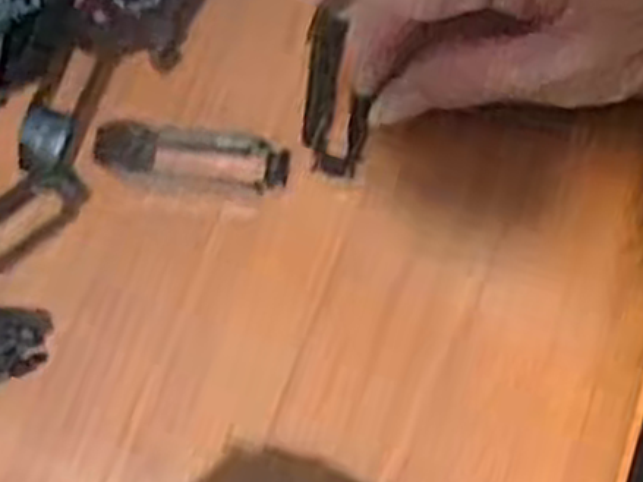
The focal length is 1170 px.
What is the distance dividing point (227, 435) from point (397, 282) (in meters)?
0.065

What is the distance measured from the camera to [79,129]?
1.166ft

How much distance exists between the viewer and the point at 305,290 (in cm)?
33.8

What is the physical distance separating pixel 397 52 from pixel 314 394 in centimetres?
9.7

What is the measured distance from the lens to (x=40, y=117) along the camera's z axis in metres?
0.357

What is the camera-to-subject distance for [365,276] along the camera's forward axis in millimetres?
339

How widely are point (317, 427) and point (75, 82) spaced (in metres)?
0.129

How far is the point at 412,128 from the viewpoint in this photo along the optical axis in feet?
1.132

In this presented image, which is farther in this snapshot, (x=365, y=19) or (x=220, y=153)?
(x=220, y=153)

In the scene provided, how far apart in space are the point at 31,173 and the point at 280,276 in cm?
8.2

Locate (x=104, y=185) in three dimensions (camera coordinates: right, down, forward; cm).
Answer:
(-6.5, -1.7, 35.0)

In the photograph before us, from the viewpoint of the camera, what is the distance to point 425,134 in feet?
1.130

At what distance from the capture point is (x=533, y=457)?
1.049 ft

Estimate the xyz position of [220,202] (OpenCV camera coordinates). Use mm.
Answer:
(-30, -11, 347)

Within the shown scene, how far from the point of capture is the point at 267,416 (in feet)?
1.064

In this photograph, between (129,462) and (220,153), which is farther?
(220,153)

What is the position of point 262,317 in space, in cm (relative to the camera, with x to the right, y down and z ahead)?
(-1.7, 2.2, 33.6)

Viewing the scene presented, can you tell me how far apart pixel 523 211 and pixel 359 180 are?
0.048 meters

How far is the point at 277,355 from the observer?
0.332 meters

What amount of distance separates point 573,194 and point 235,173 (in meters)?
0.098
